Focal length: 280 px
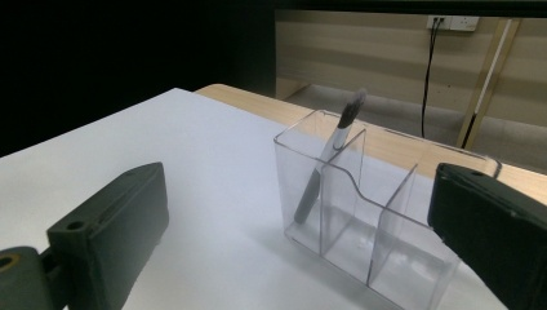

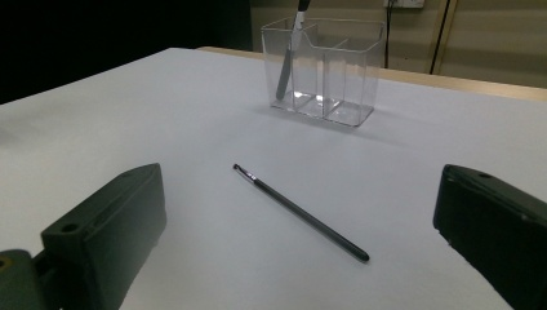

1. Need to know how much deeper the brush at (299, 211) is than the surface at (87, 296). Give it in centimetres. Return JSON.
{"estimate_cm": 16.2}
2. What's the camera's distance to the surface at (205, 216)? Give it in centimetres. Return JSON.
{"estimate_cm": 22.9}
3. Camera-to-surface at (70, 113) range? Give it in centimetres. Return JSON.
{"estimate_cm": 42.5}
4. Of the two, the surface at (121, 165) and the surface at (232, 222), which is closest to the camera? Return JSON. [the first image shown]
{"estimate": "surface at (232, 222)"}
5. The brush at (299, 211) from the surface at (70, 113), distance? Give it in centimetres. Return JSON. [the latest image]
{"estimate_cm": 40.4}
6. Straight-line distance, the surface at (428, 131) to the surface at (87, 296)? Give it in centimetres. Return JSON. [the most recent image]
{"estimate_cm": 31.7}
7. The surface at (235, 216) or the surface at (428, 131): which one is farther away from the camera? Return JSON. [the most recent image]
{"estimate": "surface at (428, 131)"}
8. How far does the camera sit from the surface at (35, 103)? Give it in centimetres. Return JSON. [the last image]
{"estimate_cm": 46.9}
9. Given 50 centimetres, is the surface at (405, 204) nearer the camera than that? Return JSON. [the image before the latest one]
{"estimate": true}
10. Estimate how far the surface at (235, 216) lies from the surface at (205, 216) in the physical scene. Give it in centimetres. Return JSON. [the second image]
{"estimate_cm": 2.5}
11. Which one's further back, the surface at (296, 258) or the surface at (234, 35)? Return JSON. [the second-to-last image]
{"estimate": "surface at (234, 35)"}
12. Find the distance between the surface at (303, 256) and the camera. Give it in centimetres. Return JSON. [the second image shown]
{"estimate_cm": 19.0}
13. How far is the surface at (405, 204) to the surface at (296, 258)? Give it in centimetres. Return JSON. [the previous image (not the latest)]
{"estimate_cm": 9.7}
